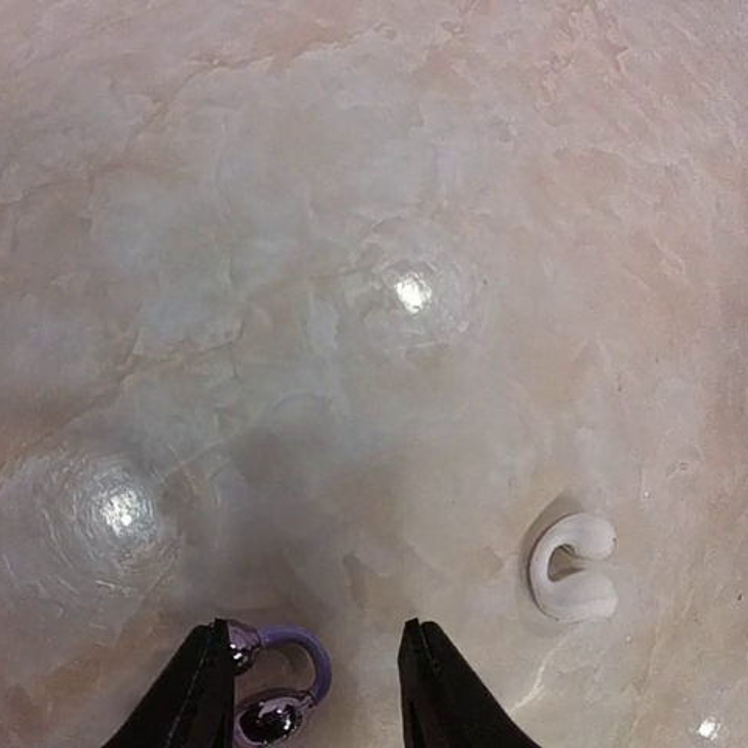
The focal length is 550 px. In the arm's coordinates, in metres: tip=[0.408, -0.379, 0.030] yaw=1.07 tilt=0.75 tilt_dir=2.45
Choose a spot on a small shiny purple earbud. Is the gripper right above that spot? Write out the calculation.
Small shiny purple earbud: pixel (270, 716)
Spot straight below the gripper: (300, 629)
Gap right in the image: about -0.008 m
Gap up in the image: about -0.018 m
Image right, in the arm's axes = (cos(yaw), sin(yaw)) = (cos(1.07), sin(1.07)) = (0.480, 0.877)
Image up, in the arm's axes = (-sin(yaw), cos(yaw)) = (-0.877, 0.480)
Move = gap right * image right + gap up * image up = -0.008 * (0.480, 0.877) + (-0.018) * (-0.877, 0.480) = (0.012, -0.016) m
New position = tip + move = (0.408, -0.379) + (0.012, -0.016) = (0.420, -0.395) m
Distance to move = sqrt(0.012^2 + (-0.016)^2) = 0.02000 m
Lined up (within 0.02 m)? 0.02000 >= 0.02, so no
